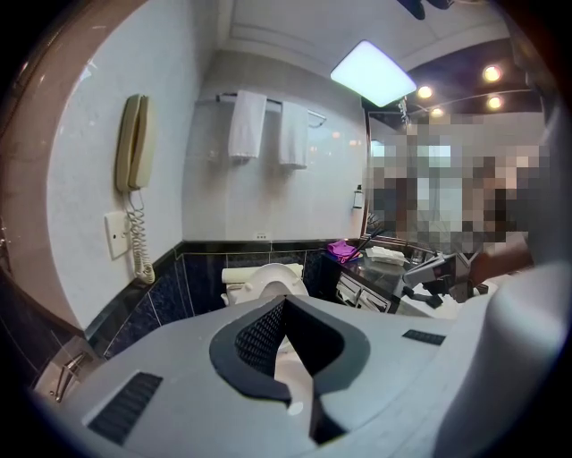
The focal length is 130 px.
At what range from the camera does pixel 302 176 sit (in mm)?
730

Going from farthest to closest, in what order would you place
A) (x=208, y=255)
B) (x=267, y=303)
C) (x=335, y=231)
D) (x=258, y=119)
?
(x=335, y=231)
(x=208, y=255)
(x=258, y=119)
(x=267, y=303)

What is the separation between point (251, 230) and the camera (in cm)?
68.9

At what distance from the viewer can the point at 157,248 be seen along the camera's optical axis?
357 millimetres

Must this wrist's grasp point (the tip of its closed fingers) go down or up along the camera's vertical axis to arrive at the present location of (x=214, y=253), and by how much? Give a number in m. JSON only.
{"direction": "down", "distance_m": 0.081}

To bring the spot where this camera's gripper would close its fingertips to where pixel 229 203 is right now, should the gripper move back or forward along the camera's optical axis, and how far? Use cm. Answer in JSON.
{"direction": "forward", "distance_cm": 51.9}

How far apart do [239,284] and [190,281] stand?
28.9cm

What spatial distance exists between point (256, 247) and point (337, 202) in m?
0.577

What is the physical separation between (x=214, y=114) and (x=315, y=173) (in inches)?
25.23

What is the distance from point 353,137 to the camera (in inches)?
31.77

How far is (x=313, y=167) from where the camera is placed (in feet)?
2.435

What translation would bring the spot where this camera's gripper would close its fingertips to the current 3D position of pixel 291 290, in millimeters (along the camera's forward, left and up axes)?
(435, -29, -216)

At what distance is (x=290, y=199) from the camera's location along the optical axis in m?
0.728

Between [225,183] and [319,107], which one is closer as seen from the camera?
[225,183]

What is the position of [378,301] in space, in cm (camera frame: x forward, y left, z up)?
(46.8, -41.0, -31.7)

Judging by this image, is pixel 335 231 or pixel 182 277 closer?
pixel 182 277

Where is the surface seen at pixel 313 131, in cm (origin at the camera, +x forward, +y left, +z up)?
(70.5, -18.1, 57.5)

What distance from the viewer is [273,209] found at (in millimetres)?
708

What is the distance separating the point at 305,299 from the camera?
3.80 inches

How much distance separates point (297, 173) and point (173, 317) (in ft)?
2.973

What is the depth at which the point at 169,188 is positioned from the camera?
0.422 m

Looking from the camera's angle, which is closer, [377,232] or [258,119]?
[258,119]

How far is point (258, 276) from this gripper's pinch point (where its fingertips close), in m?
0.466

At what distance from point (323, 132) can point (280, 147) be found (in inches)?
14.19

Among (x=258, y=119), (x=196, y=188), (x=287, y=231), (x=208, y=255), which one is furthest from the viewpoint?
(x=287, y=231)

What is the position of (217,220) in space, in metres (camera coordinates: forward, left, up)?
(0.625, 0.321, 0.034)

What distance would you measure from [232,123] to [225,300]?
0.816 m
